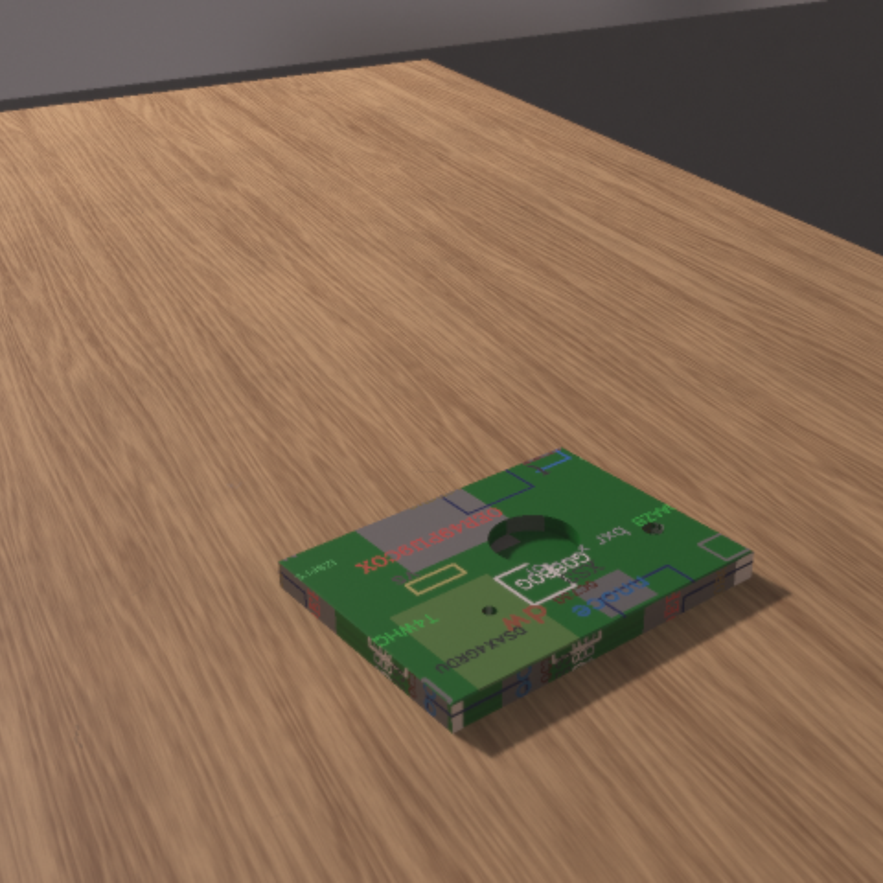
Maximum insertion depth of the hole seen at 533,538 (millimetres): 5 mm
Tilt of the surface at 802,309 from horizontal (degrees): 0 deg
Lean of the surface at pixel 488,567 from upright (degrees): 90 deg
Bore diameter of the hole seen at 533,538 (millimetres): 27 mm
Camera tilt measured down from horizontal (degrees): 28 deg
